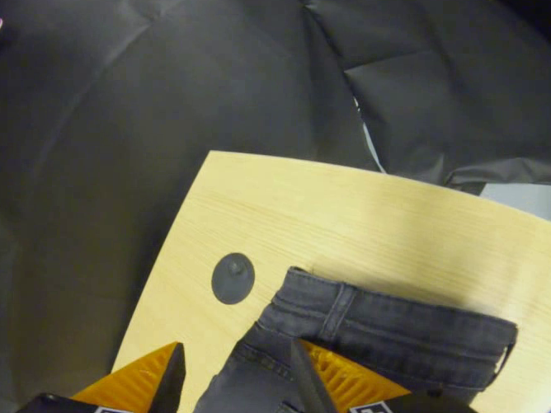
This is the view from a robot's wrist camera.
* **the surface at column 189, row 251 distance from lens (cm):** 28.3
* **the surface at column 171, row 103 distance from lens (cm):** 32.0
* **the surface at column 299, row 178 distance from lens (cm):** 24.1
* **the surface at column 33, row 134 distance from lens (cm):** 20.4
